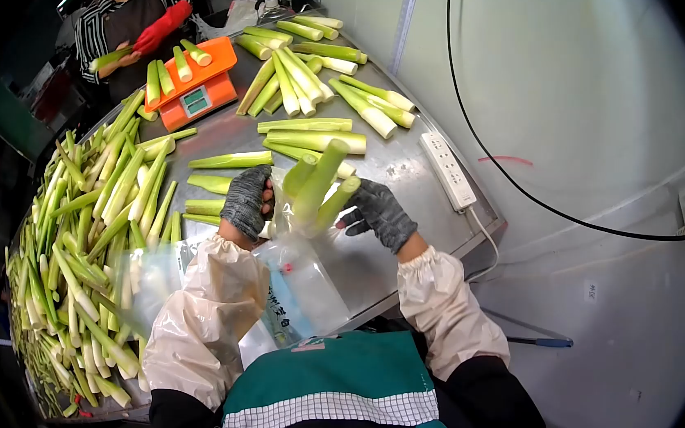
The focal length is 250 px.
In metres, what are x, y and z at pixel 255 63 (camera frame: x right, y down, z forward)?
(-0.294, -0.511, 0.708)

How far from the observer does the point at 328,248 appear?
531 mm

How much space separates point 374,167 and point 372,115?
0.472ft

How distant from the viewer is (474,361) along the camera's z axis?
254mm

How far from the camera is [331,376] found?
0.702ft

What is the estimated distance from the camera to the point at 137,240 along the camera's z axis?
462 mm

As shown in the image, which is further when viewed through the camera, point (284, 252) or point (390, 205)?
point (284, 252)

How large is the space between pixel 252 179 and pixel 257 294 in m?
0.165

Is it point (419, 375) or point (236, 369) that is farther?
point (236, 369)

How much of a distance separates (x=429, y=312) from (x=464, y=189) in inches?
14.19

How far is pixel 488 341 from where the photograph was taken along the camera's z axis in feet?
0.890

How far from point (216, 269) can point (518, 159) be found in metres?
0.597

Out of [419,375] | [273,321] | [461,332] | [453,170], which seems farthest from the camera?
[453,170]

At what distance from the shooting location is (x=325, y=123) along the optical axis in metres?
0.583

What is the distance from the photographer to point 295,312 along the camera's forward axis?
0.478 metres

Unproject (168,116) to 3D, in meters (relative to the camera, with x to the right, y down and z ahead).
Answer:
(-0.507, -0.291, 0.566)

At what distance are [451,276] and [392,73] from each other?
27.32 inches

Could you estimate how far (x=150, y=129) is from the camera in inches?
25.98

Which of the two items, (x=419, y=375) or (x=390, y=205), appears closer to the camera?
(x=419, y=375)

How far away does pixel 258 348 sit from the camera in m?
0.445

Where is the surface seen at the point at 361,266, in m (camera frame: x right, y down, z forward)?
(0.041, 0.110, 0.526)

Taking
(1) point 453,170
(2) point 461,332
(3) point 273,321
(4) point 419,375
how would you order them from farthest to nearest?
(1) point 453,170 → (3) point 273,321 → (2) point 461,332 → (4) point 419,375

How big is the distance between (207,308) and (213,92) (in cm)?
60.3
